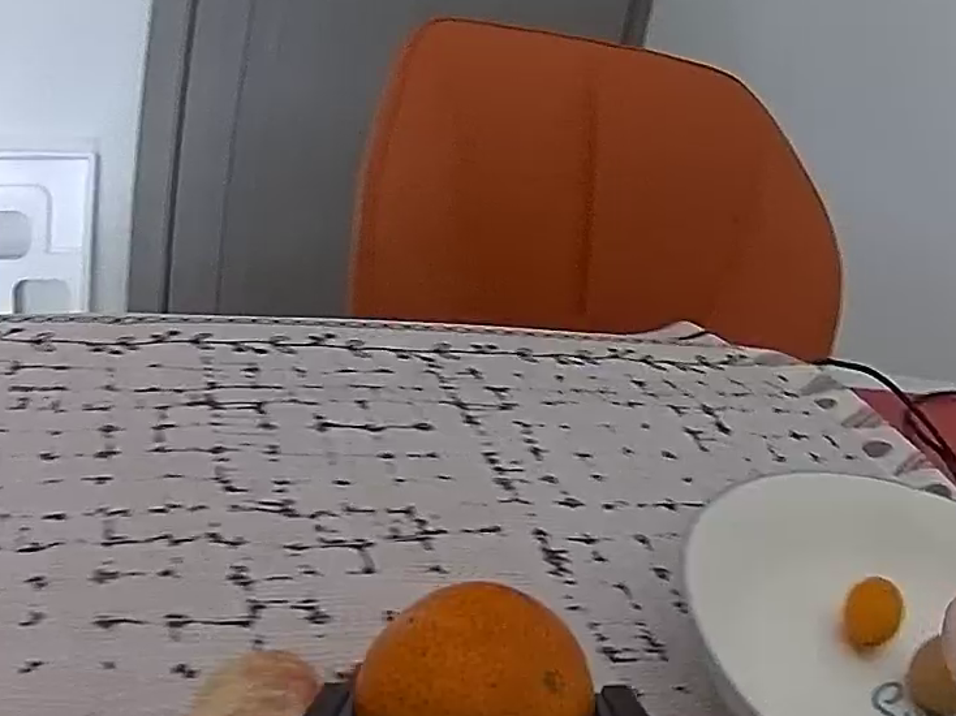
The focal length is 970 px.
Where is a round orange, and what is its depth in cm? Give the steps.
Position in the image: (473, 691)
Edge pixels: (354, 710), (591, 710)
Span in pixels = 591 - 354 = 237 px
Physical span ≈ 3.4 cm
Distance = focal length * physical span / span in pixels = 970 * 3.4 / 237 = 13.9 cm
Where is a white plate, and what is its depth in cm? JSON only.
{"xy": [776, 551], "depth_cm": 33.6}
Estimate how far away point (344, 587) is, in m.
0.306
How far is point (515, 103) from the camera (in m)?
0.738
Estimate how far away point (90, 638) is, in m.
0.261
